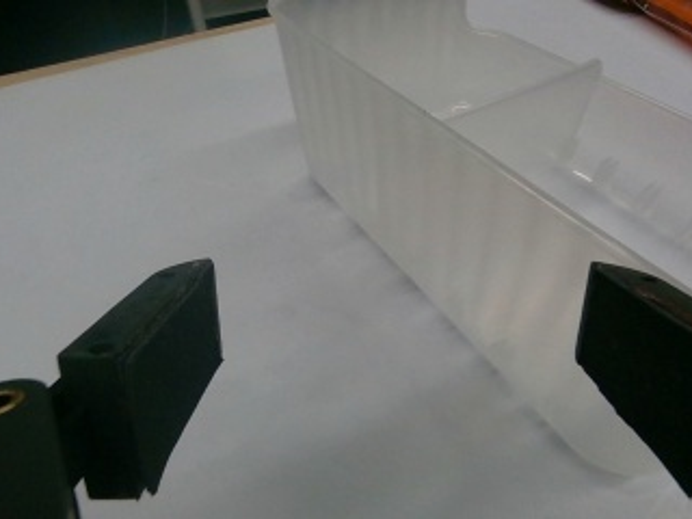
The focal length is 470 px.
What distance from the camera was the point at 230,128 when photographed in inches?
12.10

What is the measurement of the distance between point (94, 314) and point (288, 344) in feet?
0.294

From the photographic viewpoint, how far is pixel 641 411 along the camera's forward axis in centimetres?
7.9

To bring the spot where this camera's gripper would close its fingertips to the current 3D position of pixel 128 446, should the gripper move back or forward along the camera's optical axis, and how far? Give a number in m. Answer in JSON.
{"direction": "back", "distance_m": 0.045}

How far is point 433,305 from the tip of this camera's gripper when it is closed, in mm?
98

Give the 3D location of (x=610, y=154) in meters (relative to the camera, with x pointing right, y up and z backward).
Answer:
(0.138, 0.055, -0.241)

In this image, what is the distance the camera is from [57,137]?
1.009 ft

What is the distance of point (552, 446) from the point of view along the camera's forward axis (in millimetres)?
163

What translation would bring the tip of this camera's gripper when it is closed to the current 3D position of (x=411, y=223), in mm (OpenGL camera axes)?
(14, 21, -69)

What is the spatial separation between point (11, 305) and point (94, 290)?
0.117 feet

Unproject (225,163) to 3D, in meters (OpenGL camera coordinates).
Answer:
(-0.072, 0.057, -0.282)

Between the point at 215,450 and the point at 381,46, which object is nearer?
the point at 215,450

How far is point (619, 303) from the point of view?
8.0 centimetres

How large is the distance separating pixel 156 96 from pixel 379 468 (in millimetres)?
301

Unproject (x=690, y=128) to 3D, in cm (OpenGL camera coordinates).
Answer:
(15.5, 5.9, -20.6)

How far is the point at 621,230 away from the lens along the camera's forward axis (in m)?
0.233

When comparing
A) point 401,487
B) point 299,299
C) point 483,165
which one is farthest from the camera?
point 299,299

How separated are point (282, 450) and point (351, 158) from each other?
120 millimetres

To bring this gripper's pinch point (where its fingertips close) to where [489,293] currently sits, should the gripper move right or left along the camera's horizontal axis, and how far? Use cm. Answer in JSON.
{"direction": "right", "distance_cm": 3.6}

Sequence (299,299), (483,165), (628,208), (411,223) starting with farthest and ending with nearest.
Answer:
(628,208)
(299,299)
(411,223)
(483,165)

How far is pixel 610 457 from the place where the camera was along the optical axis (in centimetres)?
15.1

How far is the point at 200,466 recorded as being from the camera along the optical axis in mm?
164

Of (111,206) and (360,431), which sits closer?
(360,431)

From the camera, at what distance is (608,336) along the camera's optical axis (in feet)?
0.276

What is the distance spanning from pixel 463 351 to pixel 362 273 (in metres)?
0.059

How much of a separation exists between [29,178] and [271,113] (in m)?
0.151

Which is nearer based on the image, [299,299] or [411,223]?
[411,223]
